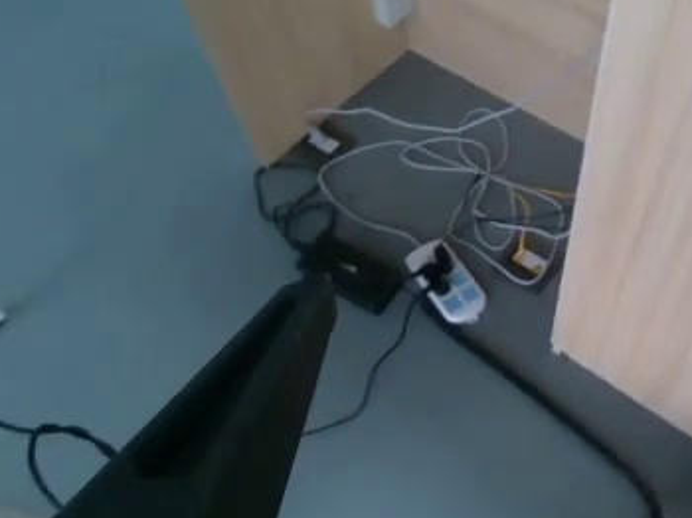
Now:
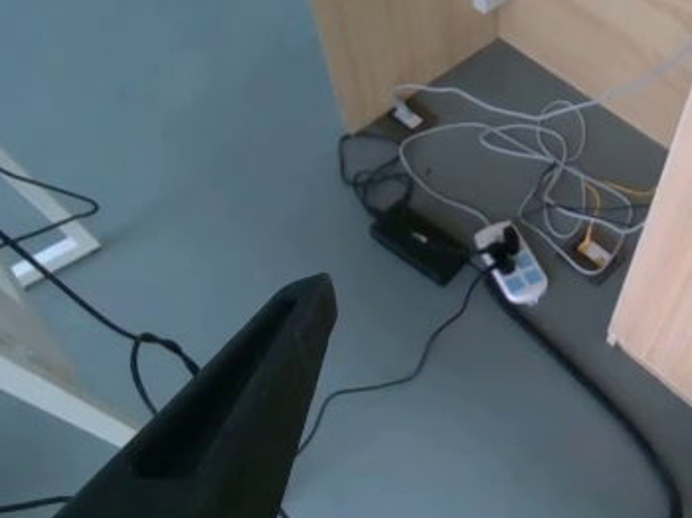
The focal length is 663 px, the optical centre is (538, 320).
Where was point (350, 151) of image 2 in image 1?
[267, 184]
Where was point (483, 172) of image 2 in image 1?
[408, 192]
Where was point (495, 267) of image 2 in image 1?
[430, 289]
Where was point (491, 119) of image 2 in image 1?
[410, 136]
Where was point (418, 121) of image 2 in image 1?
[334, 145]
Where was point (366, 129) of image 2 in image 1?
[281, 160]
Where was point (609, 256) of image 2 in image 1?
[546, 263]
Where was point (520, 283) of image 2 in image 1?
[458, 302]
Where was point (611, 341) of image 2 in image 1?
[556, 350]
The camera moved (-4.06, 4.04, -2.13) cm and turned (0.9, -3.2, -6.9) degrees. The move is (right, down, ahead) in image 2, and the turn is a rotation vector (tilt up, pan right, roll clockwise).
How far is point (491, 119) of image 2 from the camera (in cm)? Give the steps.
Match in image 1: (410, 136)
Lens distortion: small
Without the rotation = (410, 136) rotated by (-0.9, 3.2, 6.9) degrees = (470, 137)
Disparity in x = 470 - 491 = -21 px
Pixels from centre = 470 - 538 = -68 px
Depth = (focal length * move right - pixels from centre * move ahead) / disparity = (663 * (-4.06) - (-68) * (-2.13)) / (-21) = (-2691.78 - 144.84) / (-21) = -2836.62 / (-21) = 135.1 cm
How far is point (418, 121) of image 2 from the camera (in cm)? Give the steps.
Match in image 1: (334, 145)
Lens distortion: small
Without the rotation = (334, 145) rotated by (-0.9, 3.2, 6.9) degrees = (396, 138)
Disparity in x = 396 - 418 = -22 px
Pixels from centre = 396 - 538 = -142 px
Depth = (focal length * move right - pixels from centre * move ahead) / disparity = (663 * (-4.06) - (-142) * (-2.13)) / (-22) = (-2691.78 - 302.46) / (-22) = -2994.24 / (-22) = 136.1 cm
